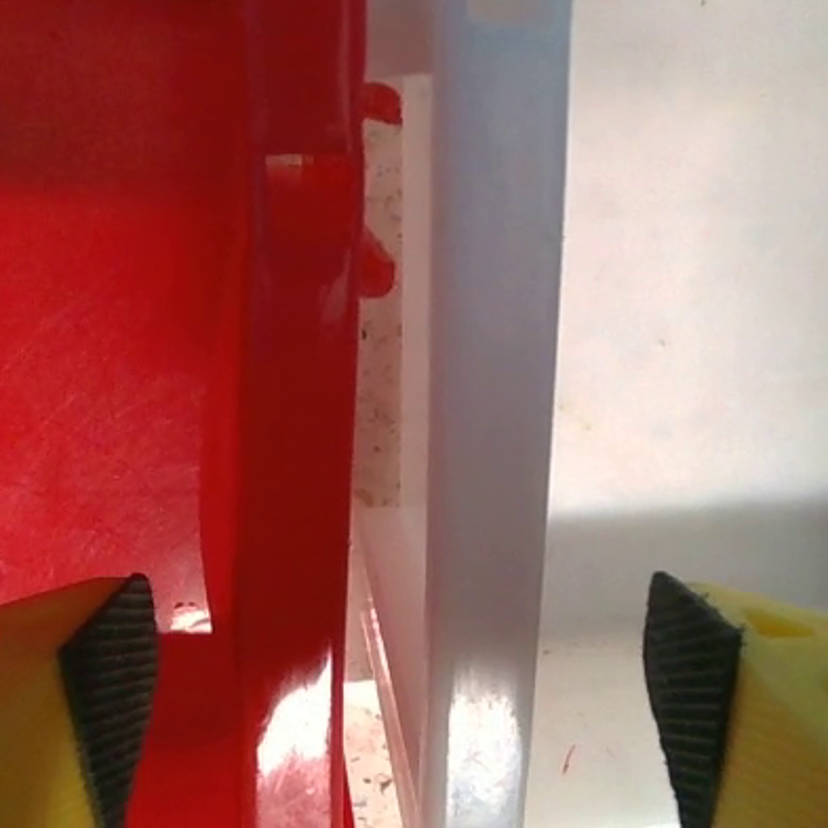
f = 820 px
**Question:** Test item: indicate whether the white bin at pixel (795, 85) is located left or right of the gripper.
[A] right [B] left
**Answer:** [A] right

**Question:** how far away is the white bin at pixel (795, 85) from the camera in this shot
[A] 148 mm [B] 324 mm
**Answer:** [A] 148 mm

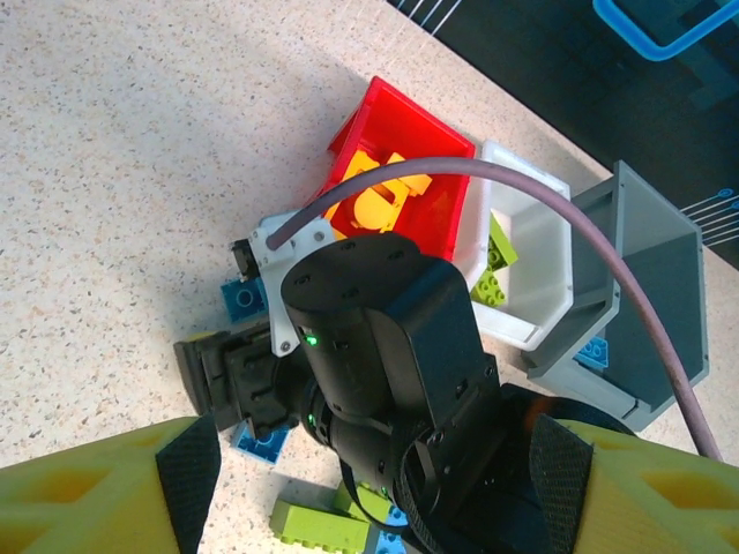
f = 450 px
**Question:** Test item: indicate whether the blue lego at pixel (245, 297) is located left or right of the gripper.
[A] left [B] right
**Answer:** [A] left

**Question:** how far away is the green lego at pixel (312, 528) from the camera in this shot
[A] 306 mm [B] 555 mm [C] 169 mm [D] 93 mm
**Answer:** [A] 306 mm

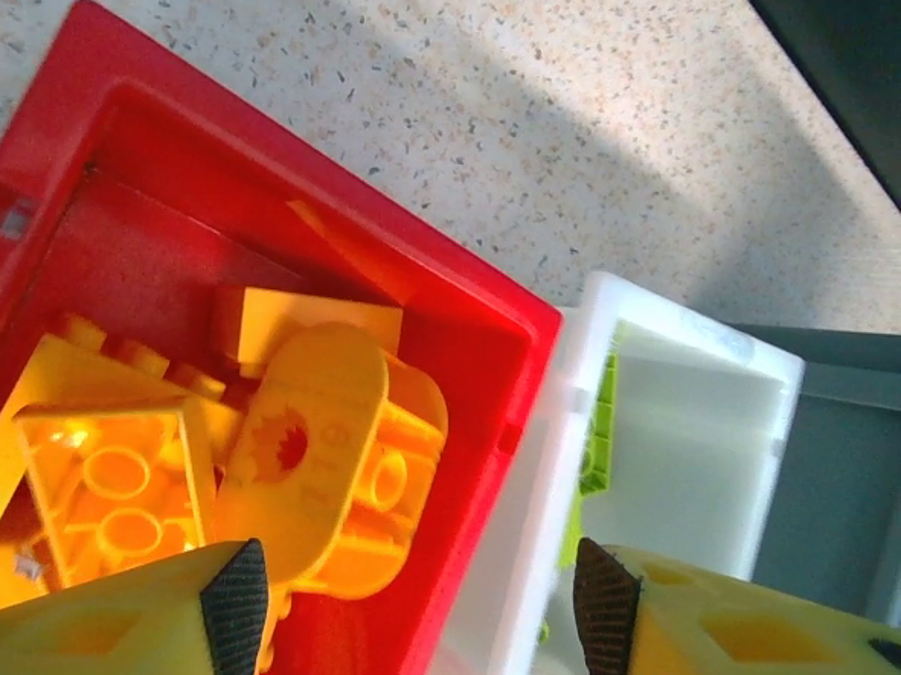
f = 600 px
**Question:** Test item: indicate whether the orange lego at pixel (337, 451) is located left or right of the gripper.
[A] left [B] right
**Answer:** [A] left

**Question:** how far away is the grey bin at pixel (831, 540) from the camera in this shot
[A] 222 mm [B] 461 mm
**Answer:** [A] 222 mm

